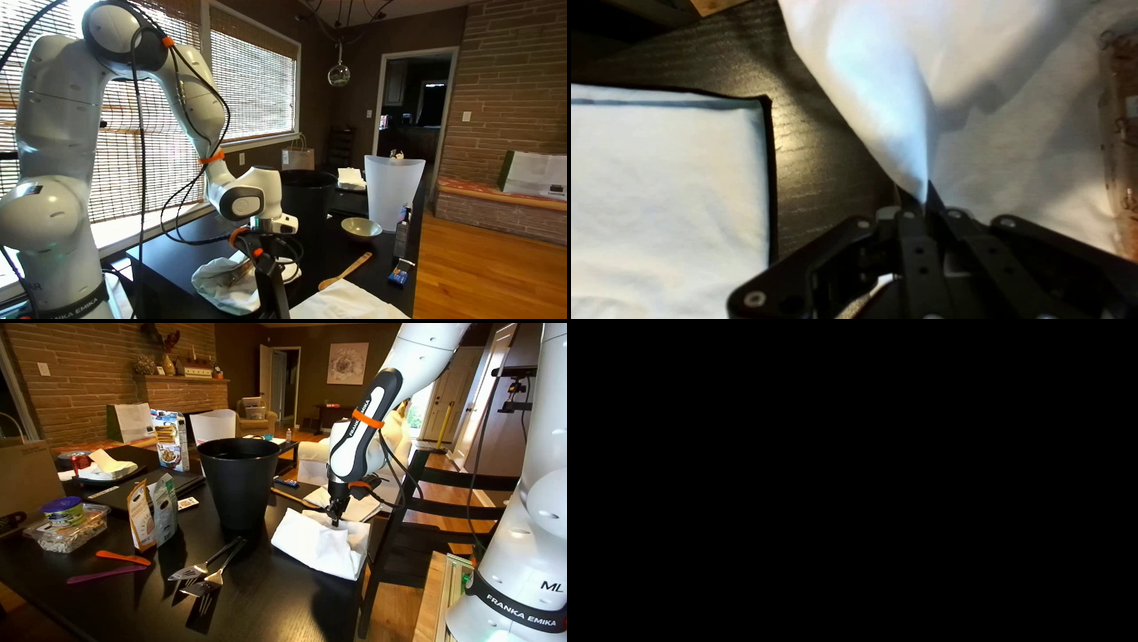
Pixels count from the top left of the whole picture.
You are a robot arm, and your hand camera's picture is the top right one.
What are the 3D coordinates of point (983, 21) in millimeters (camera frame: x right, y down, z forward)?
(63, -70, 162)

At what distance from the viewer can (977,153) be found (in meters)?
0.18

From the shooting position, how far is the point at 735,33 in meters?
0.18

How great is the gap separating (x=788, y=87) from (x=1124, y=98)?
180mm

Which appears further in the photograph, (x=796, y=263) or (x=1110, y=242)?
(x=1110, y=242)

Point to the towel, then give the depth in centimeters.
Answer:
[881,101], 15.4 centimeters

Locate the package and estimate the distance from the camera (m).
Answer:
(1122, 146), 0.177 m

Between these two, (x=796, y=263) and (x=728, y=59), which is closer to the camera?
(x=796, y=263)

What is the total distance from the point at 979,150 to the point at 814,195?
0.10 meters

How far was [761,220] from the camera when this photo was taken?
0.20 meters

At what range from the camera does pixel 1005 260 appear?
0.09 metres

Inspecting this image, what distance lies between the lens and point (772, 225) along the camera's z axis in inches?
8.40

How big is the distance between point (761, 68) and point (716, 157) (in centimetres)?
5.8

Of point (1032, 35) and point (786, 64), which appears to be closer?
point (1032, 35)

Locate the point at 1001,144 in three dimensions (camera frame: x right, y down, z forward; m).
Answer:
(0.082, -0.010, 0.183)

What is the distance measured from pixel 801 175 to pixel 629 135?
0.325 feet

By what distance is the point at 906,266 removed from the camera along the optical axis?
91 mm

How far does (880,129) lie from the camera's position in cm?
15.3

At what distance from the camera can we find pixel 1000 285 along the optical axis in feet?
0.27

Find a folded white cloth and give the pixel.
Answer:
(668, 190)
